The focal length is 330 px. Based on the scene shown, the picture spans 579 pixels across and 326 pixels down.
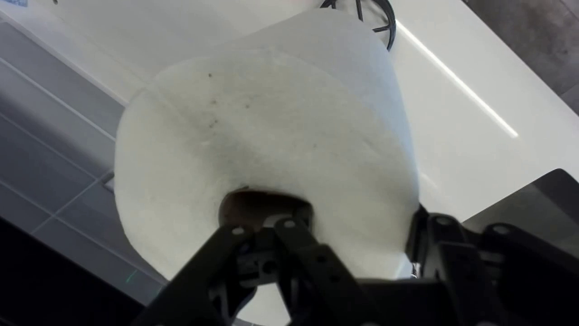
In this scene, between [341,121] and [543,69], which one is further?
[543,69]

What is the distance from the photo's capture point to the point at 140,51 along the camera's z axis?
80.8 centimetres

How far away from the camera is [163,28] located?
763mm

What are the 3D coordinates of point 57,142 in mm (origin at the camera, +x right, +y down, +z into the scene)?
(-438, -42, 619)

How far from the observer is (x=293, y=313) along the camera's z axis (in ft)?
0.341

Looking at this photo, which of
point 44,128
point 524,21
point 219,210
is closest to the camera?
point 219,210

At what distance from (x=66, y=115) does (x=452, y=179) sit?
2.833 feet

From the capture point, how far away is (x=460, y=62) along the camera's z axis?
66.3cm

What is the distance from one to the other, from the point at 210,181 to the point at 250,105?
39mm

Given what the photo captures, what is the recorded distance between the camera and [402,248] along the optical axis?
0.145 metres

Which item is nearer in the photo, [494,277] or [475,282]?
[475,282]

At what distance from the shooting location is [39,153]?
588 mm

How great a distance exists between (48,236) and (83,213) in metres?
0.063

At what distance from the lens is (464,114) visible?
0.717m

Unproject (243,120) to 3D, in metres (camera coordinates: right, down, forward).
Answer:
(-0.019, -0.017, 0.128)

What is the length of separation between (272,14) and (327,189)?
0.647 meters

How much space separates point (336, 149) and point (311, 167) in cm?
1.3

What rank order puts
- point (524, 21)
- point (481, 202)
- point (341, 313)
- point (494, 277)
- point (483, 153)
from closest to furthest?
1. point (341, 313)
2. point (494, 277)
3. point (483, 153)
4. point (481, 202)
5. point (524, 21)

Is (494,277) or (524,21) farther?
(524,21)

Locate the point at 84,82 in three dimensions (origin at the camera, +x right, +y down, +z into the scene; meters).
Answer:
(-0.464, -0.186, 0.743)

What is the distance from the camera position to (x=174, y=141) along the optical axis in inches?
5.28

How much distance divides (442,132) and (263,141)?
0.714 metres

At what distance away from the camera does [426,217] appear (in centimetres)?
13.5
